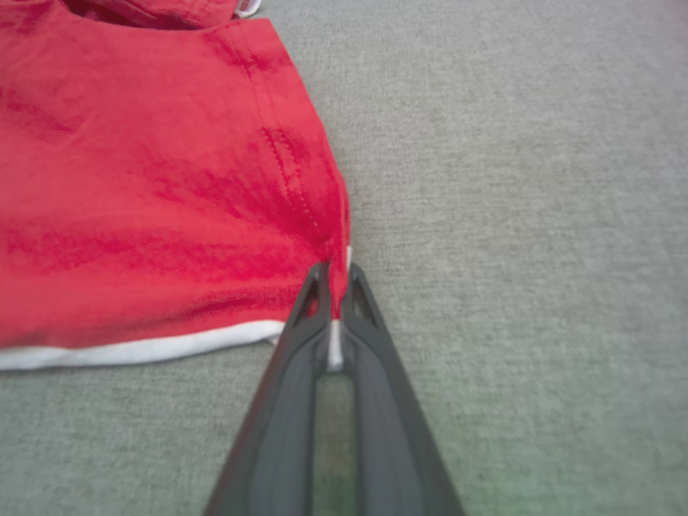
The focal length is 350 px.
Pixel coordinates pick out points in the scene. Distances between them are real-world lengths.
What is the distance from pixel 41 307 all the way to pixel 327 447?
0.298 ft

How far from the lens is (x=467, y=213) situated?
4.21 inches

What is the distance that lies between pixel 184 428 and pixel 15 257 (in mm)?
84

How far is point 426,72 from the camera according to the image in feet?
0.492

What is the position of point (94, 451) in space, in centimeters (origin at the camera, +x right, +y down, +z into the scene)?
(-5.9, 4.6, 8.1)

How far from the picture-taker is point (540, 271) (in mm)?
95

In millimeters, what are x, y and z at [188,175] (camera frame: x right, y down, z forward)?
(-53, -28, 118)

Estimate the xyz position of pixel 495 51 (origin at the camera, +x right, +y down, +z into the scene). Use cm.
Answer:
(6.8, -9.3, 15.6)

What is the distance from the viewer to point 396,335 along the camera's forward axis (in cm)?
8.9

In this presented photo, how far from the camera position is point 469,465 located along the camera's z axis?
72 millimetres

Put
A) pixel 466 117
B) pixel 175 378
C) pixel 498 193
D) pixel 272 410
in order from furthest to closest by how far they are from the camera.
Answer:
pixel 466 117 → pixel 498 193 → pixel 175 378 → pixel 272 410

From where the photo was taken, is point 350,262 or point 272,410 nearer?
point 272,410

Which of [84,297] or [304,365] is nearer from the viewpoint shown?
[304,365]

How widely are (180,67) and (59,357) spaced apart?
0.118 m

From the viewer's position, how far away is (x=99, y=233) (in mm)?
110

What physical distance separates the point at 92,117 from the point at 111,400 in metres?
0.113

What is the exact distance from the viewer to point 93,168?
124 millimetres

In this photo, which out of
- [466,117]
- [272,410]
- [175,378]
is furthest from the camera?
[466,117]

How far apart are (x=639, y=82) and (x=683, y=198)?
63 mm

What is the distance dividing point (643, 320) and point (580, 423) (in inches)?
1.28

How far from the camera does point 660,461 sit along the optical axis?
68 mm

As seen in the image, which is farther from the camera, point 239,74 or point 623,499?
point 239,74

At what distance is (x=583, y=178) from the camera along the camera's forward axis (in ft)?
0.362
